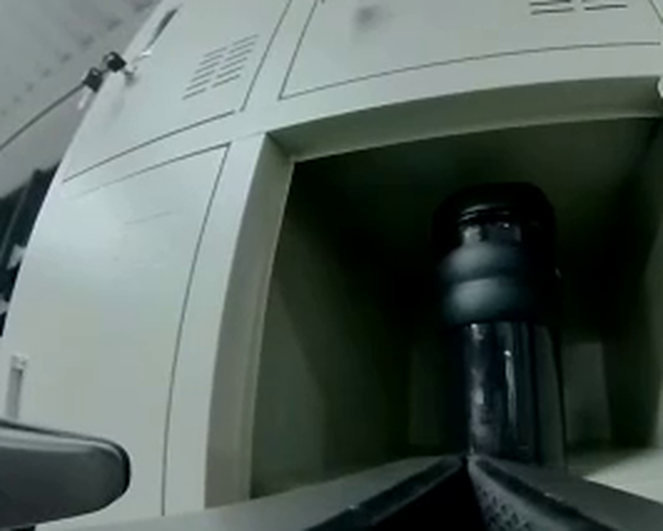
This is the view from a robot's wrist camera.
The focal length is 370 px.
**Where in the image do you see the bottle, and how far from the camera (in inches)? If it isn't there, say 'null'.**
(507, 327), 8.0 in

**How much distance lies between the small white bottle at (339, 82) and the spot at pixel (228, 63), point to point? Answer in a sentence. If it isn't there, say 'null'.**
null

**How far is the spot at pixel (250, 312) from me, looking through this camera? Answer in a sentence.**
It's about 8.5 in away.

